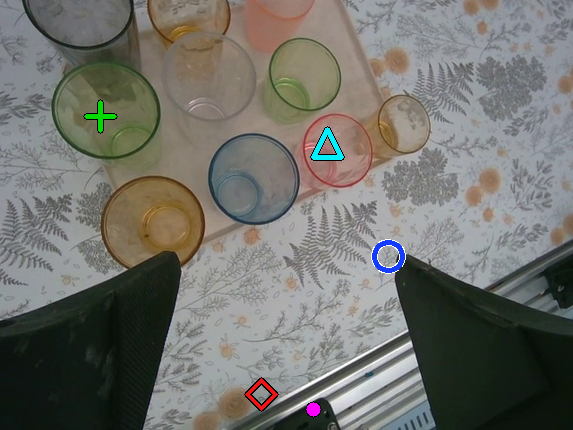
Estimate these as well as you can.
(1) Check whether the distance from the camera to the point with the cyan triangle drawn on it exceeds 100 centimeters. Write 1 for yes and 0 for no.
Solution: 0
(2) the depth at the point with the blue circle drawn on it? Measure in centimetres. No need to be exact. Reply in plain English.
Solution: The camera sees the point with the blue circle drawn on it at a depth of 50 centimeters.
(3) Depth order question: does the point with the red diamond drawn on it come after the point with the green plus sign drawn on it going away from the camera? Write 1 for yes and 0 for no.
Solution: 1
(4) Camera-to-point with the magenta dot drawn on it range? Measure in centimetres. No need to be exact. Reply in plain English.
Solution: Relative to the camera, the point with the magenta dot drawn on it sits at a depth of 45 centimeters.
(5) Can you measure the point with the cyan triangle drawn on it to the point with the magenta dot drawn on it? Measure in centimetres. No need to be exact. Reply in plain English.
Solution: The direct distance between the point with the cyan triangle drawn on it and the point with the magenta dot drawn on it works out to 35 centimeters.
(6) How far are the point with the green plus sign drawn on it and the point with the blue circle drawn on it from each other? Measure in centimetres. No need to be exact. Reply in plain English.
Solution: Going straight from the point with the green plus sign drawn on it to the point with the blue circle drawn on it covers 40 centimeters.
